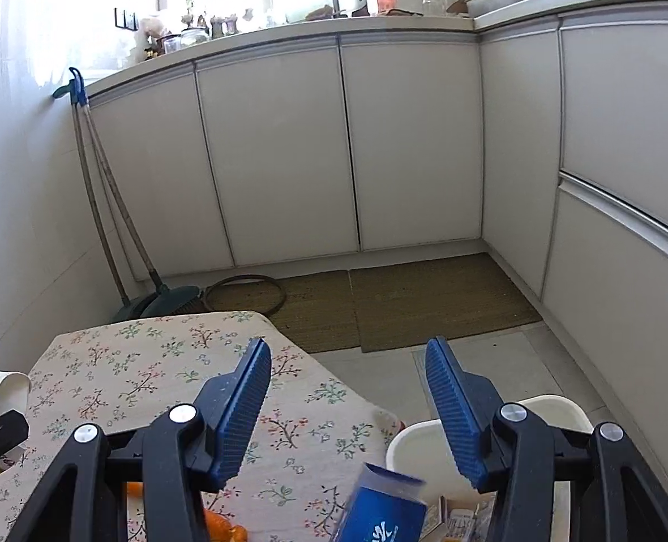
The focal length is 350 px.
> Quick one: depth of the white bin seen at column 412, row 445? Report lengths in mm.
Roughly 323 millimetres
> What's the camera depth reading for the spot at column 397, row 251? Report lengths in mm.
Roughly 1109 millimetres
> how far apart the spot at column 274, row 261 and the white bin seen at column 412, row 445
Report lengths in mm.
Roughly 841 millimetres
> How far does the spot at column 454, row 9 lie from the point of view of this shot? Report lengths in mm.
Roughly 837 millimetres
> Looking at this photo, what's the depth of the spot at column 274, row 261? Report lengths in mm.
Roughly 1093 millimetres
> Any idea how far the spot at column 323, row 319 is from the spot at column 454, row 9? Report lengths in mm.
Roughly 1057 millimetres
